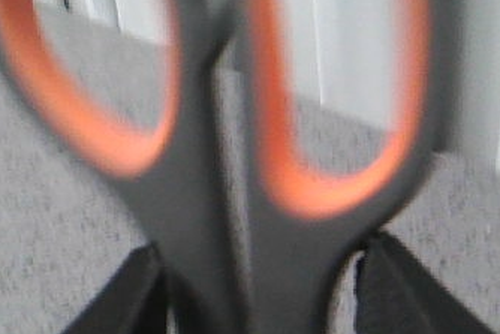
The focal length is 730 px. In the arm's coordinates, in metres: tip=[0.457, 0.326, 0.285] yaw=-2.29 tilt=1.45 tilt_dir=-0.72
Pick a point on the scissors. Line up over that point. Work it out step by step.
Scissors: pixel (208, 202)
Where the gripper would land: (270, 294)
Offset right in the picture: about -0.007 m
Offset up in the picture: about -0.002 m
Picture right, in the arm's axes = (cos(yaw), sin(yaw)) = (cos(-2.29), sin(-2.29)) = (-0.659, -0.752)
Picture up, in the arm's axes = (-sin(yaw), cos(yaw)) = (0.752, -0.659)
Move = offset right * picture right + offset up * picture up = -0.007 * (-0.659, -0.752) + (-0.002) * (0.752, -0.659) = (0.003, 0.007) m
New position = tip + move = (0.457, 0.326) + (0.003, 0.007) = (0.460, 0.333) m
Length of the move = sqrt(0.003^2 + 0.007^2) = 0.008 m
Lined up to begin with (within 0.02 m)? 0.008 < 0.02, so yes
